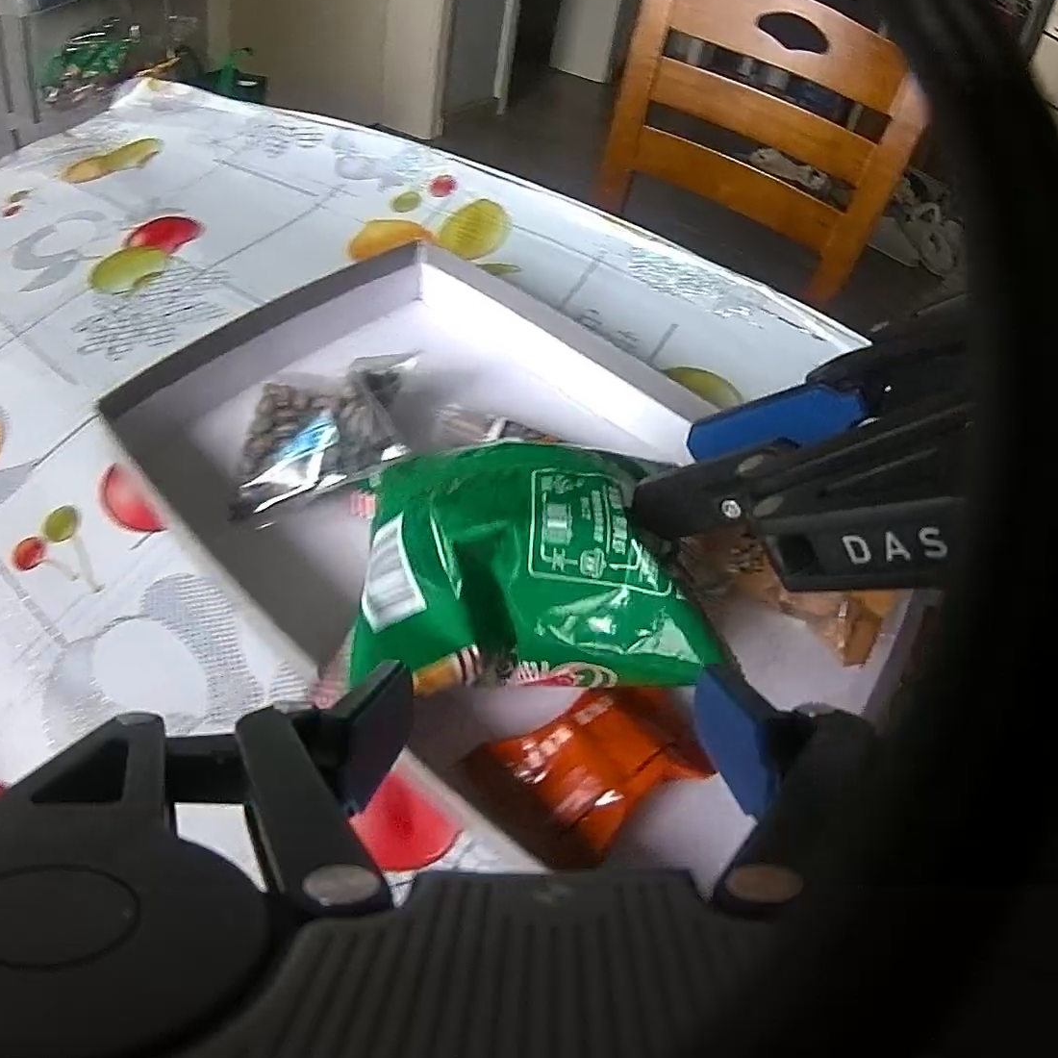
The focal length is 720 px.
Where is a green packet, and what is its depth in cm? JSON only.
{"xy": [511, 563], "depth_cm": 19.5}
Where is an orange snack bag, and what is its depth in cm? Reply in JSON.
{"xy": [564, 785], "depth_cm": 20.2}
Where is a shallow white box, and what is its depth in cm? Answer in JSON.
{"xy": [494, 350], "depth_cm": 36.1}
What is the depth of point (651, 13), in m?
0.807
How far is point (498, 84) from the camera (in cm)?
238.6
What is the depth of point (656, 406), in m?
0.318
